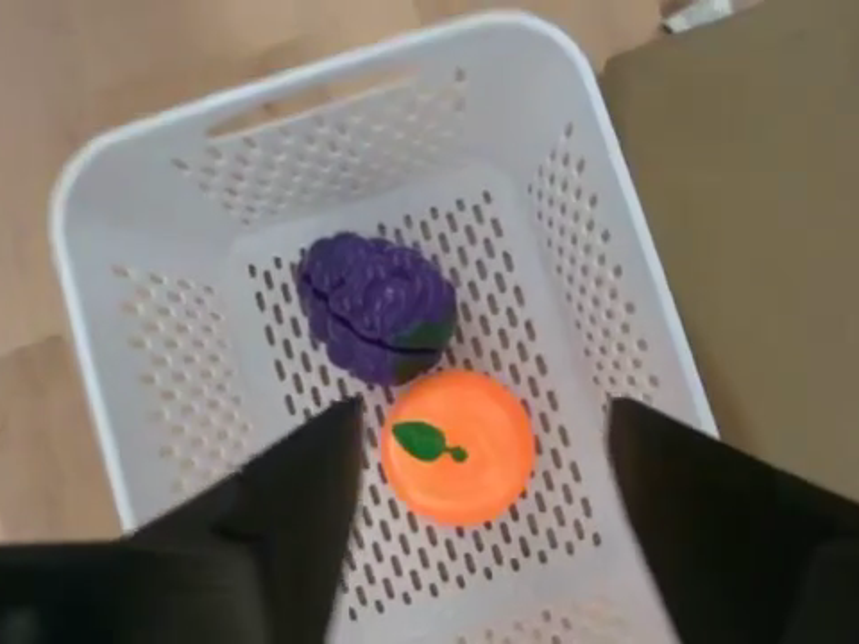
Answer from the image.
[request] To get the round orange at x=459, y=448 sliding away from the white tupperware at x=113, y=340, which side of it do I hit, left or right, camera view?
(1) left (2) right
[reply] (1) left
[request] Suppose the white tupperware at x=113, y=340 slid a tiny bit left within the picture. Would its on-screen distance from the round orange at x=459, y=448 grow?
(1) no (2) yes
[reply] (2) yes
